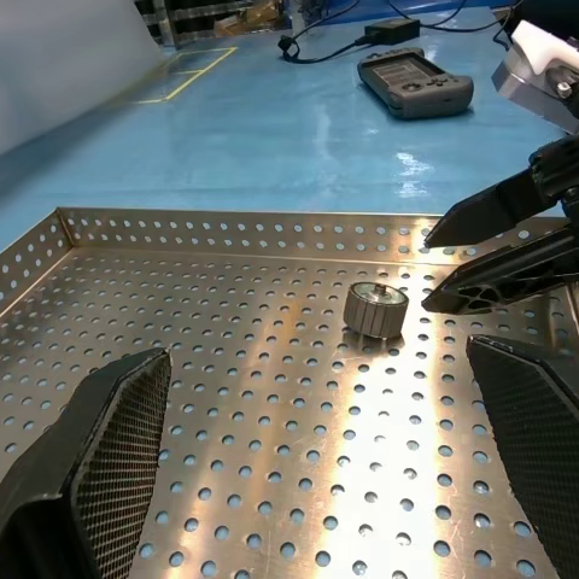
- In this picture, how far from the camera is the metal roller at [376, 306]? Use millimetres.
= 251
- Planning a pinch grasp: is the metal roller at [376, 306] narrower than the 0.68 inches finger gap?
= No.
